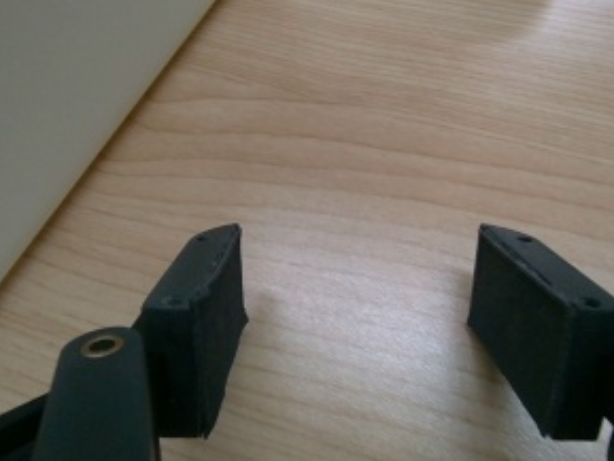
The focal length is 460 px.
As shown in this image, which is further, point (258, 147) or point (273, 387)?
point (258, 147)

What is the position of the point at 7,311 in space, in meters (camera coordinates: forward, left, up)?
(0.122, 0.078, -0.021)

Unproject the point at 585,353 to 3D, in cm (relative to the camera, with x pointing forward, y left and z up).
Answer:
(6.4, -3.9, -1.7)

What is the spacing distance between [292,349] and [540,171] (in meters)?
0.081

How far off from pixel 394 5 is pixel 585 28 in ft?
0.202

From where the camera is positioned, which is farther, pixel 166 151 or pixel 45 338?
pixel 166 151

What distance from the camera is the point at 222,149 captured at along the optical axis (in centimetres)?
13.8

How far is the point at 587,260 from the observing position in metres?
0.111

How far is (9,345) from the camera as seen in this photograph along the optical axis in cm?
11.8

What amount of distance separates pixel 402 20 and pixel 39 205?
125 mm

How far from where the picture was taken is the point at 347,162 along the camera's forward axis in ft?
0.429

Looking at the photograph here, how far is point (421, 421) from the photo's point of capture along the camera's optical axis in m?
0.099

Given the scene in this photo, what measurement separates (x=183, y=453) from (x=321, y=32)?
0.132m

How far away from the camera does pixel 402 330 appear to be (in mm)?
108

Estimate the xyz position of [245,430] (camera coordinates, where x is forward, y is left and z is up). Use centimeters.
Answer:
(10.2, 1.4, -4.4)

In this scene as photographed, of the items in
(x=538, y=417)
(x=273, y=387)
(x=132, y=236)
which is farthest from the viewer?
(x=132, y=236)

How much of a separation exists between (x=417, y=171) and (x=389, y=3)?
2.74 inches

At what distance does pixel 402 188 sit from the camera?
0.125m

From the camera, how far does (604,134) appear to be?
12.6 cm

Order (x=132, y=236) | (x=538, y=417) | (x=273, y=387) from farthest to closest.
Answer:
1. (x=132, y=236)
2. (x=273, y=387)
3. (x=538, y=417)

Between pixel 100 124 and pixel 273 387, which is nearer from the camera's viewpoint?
pixel 273 387

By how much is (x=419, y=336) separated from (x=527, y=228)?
0.040m

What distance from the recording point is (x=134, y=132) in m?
0.145
